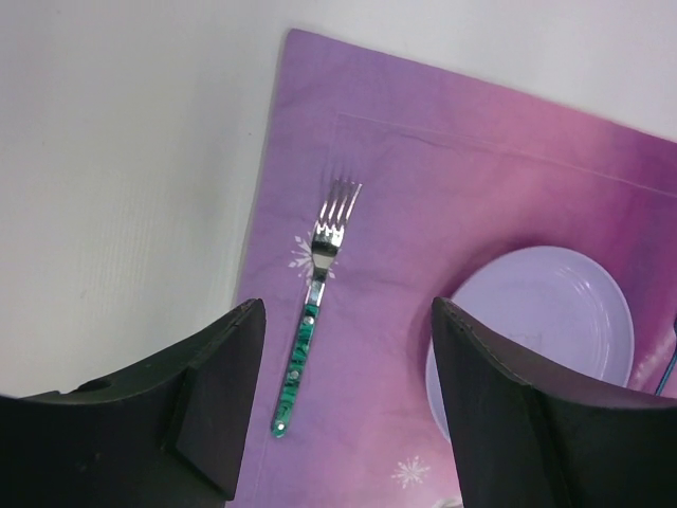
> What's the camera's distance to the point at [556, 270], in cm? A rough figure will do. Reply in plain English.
From the viewpoint of this photo, the point at [556, 270] is 36 cm away.
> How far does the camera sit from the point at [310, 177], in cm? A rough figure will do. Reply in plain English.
The point at [310, 177] appears at a camera distance of 32 cm.
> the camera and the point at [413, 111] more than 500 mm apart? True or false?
false
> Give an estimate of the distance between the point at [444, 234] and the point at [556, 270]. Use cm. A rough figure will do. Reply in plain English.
The real-world distance between the point at [444, 234] and the point at [556, 270] is approximately 11 cm.
